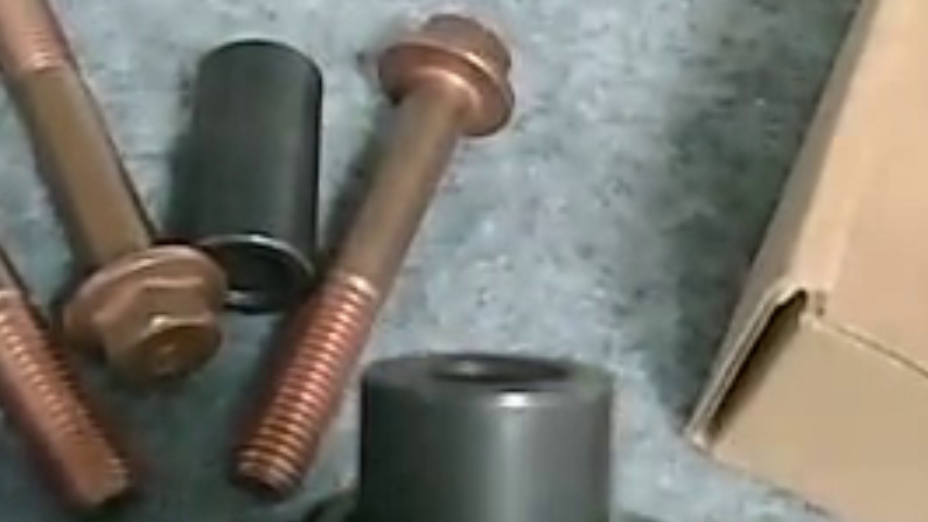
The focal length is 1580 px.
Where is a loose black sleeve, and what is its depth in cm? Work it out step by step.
Location: (250, 159)
Endpoints: (238, 309), (250, 40)
Size in pixels = √((250 - 238)² + (309 - 40)²) = 269 px
Actual size ≈ 3.7 cm
Depth = focal length · actual size / size in pixels = 1580 · 3.7 / 269 = 21.7 cm
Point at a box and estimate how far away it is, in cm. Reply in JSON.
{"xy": [877, 425], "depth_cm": 18.8}
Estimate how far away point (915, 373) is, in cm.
17.8
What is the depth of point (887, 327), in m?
0.23
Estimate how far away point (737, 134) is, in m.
0.24
